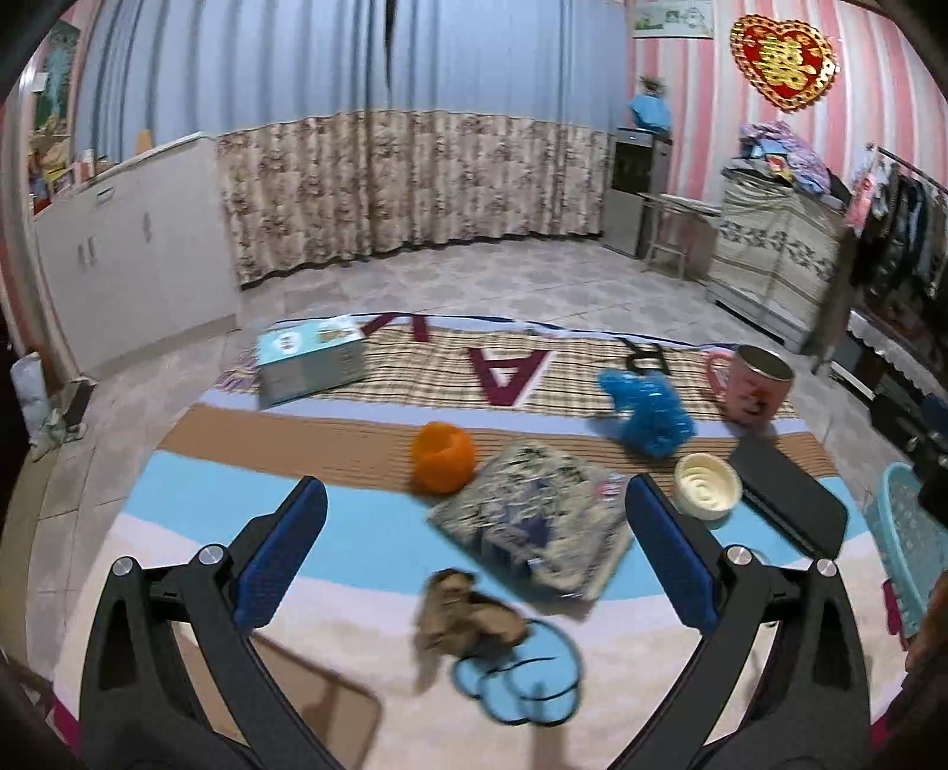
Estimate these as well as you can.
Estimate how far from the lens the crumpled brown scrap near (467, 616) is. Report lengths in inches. 5.8 inches.
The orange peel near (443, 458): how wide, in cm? 4.8 centimeters.
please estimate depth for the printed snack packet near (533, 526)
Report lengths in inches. 8.2 inches.
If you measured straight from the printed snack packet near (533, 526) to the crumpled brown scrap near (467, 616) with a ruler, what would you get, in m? 0.077 meters.
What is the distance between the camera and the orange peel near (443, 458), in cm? 24.0 centimeters.
